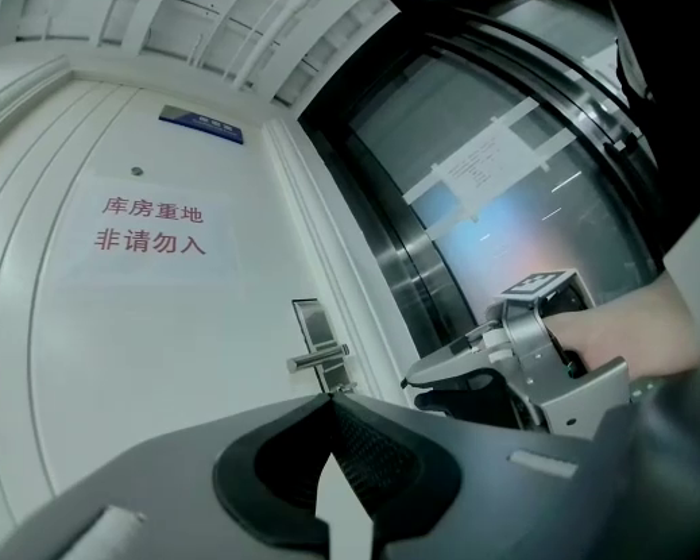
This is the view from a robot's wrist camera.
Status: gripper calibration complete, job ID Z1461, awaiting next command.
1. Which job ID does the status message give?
The job ID given is Z1461.
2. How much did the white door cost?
The photo can't show what the door cost, so I can't tell.
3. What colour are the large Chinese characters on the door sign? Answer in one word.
Red
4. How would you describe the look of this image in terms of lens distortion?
Wide-angle, with fisheye distortion
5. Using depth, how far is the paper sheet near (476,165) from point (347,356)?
816 millimeters
